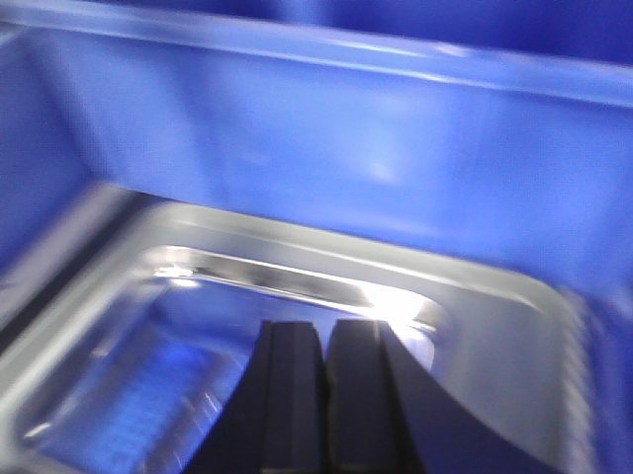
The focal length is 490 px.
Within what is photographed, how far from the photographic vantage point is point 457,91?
0.28 metres

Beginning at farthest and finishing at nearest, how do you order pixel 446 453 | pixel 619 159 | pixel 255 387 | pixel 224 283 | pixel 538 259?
pixel 224 283, pixel 538 259, pixel 619 159, pixel 255 387, pixel 446 453

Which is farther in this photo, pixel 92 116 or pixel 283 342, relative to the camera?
pixel 92 116

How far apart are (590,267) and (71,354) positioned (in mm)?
353

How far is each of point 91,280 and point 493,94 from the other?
32.4 centimetres

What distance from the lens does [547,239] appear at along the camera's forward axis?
33.0cm

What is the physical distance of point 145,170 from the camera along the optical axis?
434 mm

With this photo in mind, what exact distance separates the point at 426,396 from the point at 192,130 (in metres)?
0.33

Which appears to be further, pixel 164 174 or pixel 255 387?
pixel 164 174

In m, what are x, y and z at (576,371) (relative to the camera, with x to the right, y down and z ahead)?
(0.155, 0.091, 0.297)

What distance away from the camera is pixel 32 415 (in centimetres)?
29.1

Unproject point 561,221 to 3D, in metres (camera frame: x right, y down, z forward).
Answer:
(0.157, 0.001, 0.317)

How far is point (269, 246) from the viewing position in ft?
1.25

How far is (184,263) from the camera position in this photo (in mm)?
401

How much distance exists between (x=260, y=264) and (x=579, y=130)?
0.23 metres

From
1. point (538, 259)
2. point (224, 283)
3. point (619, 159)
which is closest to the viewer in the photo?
point (619, 159)

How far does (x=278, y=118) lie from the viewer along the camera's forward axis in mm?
334

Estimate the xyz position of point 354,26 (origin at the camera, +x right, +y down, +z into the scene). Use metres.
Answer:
(0.042, -0.215, 0.542)

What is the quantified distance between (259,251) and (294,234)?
0.03m

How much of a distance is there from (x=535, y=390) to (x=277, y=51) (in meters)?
0.26

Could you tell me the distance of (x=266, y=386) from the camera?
0.09 m

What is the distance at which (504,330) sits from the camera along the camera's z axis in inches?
13.17

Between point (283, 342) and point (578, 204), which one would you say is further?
point (578, 204)
